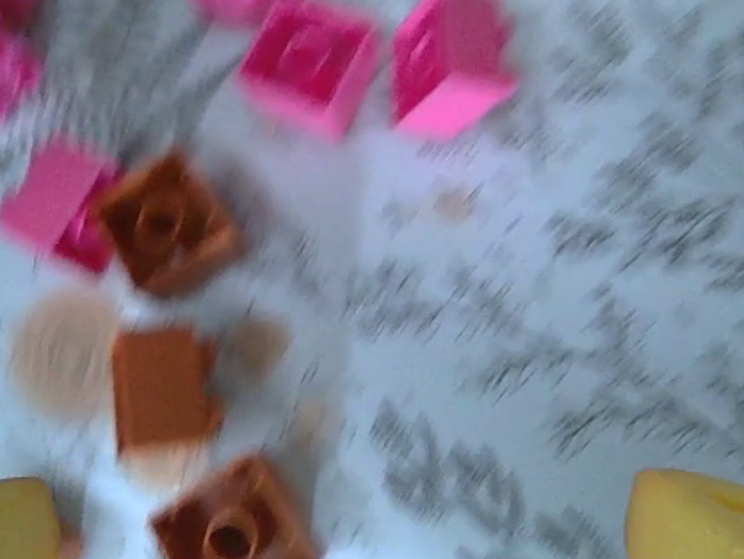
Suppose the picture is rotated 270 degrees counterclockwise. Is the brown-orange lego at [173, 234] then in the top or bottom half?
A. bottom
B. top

B

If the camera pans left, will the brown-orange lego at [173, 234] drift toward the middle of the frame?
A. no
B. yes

B

